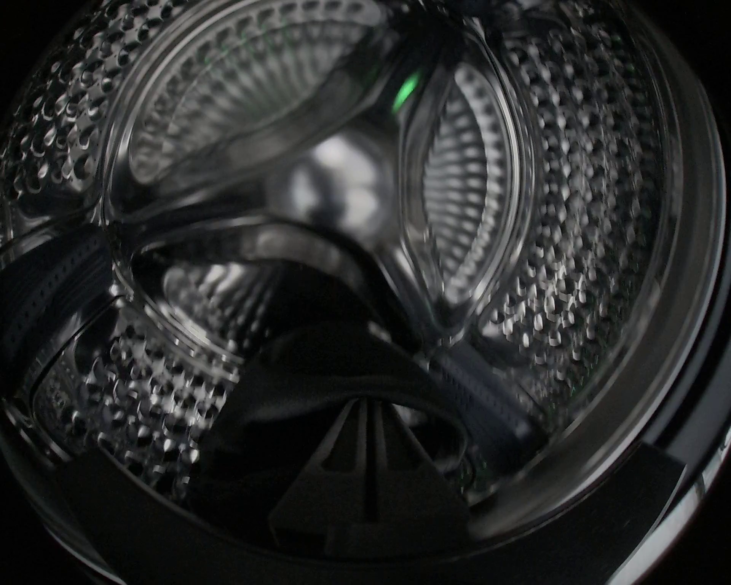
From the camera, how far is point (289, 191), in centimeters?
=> ~13.5 cm
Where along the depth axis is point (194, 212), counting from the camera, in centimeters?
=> ~13.1 cm
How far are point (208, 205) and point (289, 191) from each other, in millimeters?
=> ~73 mm
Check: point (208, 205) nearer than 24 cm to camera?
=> yes
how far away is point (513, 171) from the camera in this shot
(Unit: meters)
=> ~0.187 m
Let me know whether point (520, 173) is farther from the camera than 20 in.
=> no
